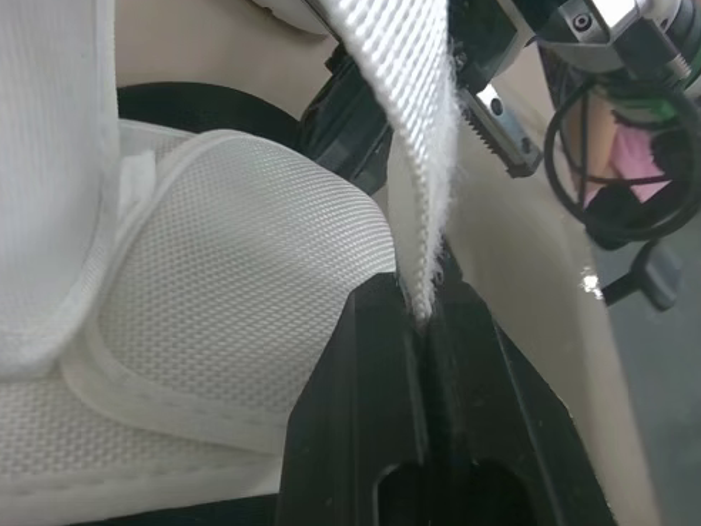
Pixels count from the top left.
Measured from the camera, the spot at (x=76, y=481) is 8.1 cm away.
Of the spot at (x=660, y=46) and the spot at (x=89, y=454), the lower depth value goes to the spot at (x=89, y=454).
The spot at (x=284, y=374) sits 8.9 cm from the camera.
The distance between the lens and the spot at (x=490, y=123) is 19.5 cm.
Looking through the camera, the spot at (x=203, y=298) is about 9.8 cm away.
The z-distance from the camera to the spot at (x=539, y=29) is 16.1 cm.
